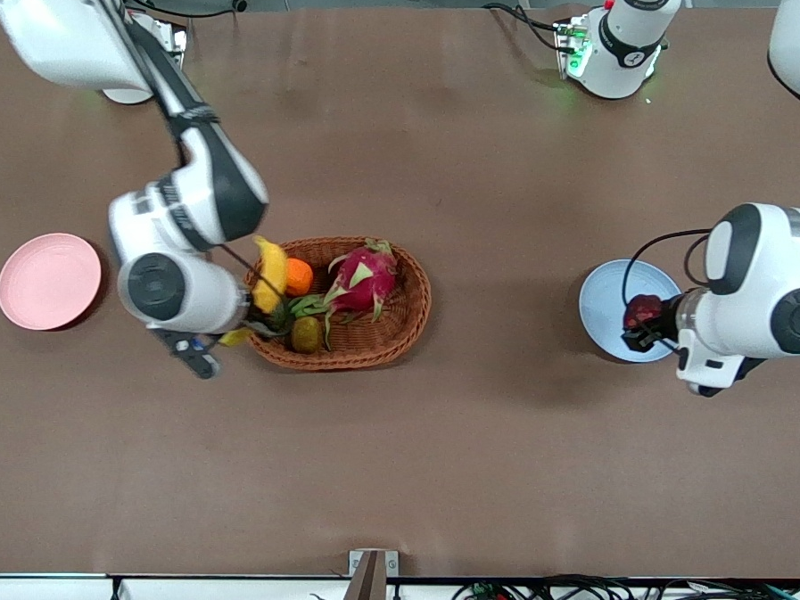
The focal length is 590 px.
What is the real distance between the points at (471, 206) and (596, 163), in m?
0.282
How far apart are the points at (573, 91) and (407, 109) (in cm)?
37.1
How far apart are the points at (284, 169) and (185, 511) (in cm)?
67.9
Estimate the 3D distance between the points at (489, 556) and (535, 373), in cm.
32.2
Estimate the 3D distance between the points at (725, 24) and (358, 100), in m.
0.867
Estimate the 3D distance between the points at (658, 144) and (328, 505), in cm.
98.2
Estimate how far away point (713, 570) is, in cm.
95.3
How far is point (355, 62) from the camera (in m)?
1.311
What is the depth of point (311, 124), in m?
1.264
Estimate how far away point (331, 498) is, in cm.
100.4
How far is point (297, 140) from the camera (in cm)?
125.6
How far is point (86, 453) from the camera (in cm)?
103.7
